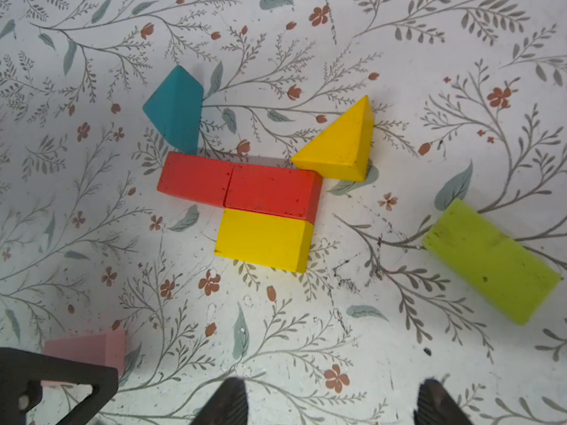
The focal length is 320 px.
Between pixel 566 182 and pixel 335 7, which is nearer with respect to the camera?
pixel 566 182

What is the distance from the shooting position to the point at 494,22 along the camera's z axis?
7.32 inches

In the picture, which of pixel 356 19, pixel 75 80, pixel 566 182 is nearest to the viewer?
pixel 566 182

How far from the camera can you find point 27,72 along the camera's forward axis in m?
0.388

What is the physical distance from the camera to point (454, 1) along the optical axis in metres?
0.200

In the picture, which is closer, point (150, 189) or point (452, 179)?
point (452, 179)

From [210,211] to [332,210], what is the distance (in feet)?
0.308

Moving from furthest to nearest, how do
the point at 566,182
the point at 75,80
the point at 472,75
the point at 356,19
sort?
the point at 75,80
the point at 356,19
the point at 472,75
the point at 566,182

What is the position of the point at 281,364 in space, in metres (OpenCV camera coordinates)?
(0.000, 0.087, 0.199)

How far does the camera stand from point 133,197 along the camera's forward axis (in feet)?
0.927

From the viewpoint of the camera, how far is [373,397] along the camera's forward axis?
172mm

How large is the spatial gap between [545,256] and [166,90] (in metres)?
0.263

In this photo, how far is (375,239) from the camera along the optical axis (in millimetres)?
190

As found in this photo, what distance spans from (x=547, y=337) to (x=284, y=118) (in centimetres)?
20.2

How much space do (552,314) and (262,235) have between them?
164 mm

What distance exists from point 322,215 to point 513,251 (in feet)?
0.361

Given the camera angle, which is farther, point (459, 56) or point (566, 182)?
point (459, 56)

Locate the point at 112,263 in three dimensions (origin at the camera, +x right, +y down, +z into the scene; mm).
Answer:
(-132, 38, 276)

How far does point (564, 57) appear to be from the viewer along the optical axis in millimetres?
164

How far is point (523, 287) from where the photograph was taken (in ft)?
0.455

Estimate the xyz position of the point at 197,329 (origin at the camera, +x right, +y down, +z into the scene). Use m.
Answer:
(-0.057, 0.075, 0.230)

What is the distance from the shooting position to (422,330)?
16.8 cm

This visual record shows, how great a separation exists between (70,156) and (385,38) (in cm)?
29.3
